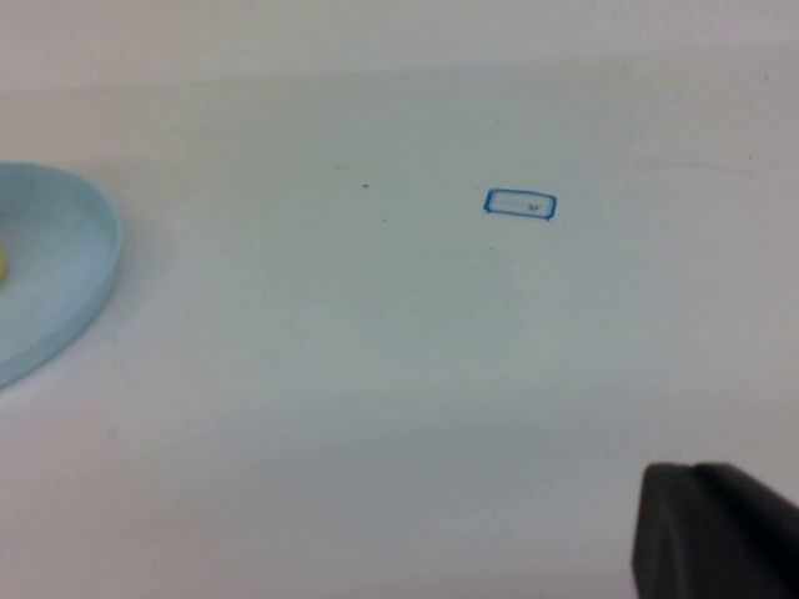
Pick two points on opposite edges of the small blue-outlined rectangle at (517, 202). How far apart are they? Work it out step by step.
Real size ≈ 3.6 cm
Opposite edges: (485, 198), (556, 207)
Apparent size = √((556 - 485)² + (207 - 198)²) = 72 px
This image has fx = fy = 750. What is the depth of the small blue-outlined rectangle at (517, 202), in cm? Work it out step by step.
Depth = focal length × real size / apparent size = 750 × 3.6 / 72 = 37.5 cm
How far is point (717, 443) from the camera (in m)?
0.282
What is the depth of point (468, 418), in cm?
29.1
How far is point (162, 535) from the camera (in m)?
0.256
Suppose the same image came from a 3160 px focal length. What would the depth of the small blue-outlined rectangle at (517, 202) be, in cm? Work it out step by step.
Depth = focal length × real size / apparent size = 3160 × 3.6 / 72 = 158.0 cm
